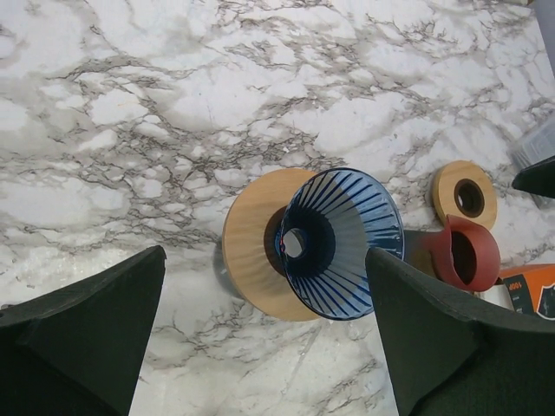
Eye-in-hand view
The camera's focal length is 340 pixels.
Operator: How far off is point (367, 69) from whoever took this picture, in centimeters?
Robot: Point (367, 69) lies at roughly 52.1 centimeters from the camera.
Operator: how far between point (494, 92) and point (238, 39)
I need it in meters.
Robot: The direct distance between point (494, 92) and point (238, 39) works out to 0.487 meters.
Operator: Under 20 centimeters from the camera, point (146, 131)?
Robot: No.
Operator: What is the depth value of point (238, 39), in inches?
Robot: The distance from the camera to point (238, 39) is 17.6 inches.
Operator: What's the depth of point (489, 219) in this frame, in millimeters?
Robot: Seen from the camera, point (489, 219) lies at a depth of 518 millimeters.
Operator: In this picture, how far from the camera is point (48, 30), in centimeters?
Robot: In this image, the depth of point (48, 30) is roughly 36.4 centimeters.
